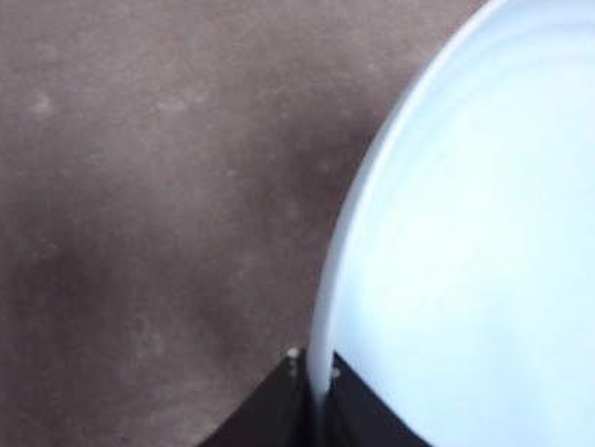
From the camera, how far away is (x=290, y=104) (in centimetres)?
42.0

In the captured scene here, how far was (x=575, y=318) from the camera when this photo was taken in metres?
0.180

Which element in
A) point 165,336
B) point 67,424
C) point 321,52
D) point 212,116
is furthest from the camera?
point 321,52

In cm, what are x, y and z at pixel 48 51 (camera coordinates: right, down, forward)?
(-14.8, -10.2, 40.6)

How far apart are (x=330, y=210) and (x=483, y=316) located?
228 mm

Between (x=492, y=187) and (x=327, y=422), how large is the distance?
86 millimetres

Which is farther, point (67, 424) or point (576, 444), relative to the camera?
point (67, 424)

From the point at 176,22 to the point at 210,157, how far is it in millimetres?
101

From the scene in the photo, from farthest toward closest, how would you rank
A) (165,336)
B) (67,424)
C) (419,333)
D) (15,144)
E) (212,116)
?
(212,116) → (15,144) → (165,336) → (67,424) → (419,333)

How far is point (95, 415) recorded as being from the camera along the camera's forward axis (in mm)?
321

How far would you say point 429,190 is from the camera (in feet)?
0.525

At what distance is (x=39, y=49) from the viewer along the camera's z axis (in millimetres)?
406

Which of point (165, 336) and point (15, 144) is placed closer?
point (165, 336)

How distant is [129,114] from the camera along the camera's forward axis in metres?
0.397

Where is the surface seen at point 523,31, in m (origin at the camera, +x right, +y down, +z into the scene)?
(0.056, -0.048, 0.167)

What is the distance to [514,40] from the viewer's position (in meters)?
0.167

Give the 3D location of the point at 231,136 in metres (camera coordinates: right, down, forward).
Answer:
(-0.039, -0.052, 0.402)

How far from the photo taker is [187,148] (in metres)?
0.393

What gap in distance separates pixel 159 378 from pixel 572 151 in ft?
0.752

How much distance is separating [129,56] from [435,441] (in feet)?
1.078

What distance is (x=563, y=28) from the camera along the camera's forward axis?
0.174m

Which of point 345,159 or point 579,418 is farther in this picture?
point 345,159

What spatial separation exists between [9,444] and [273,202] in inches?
7.11
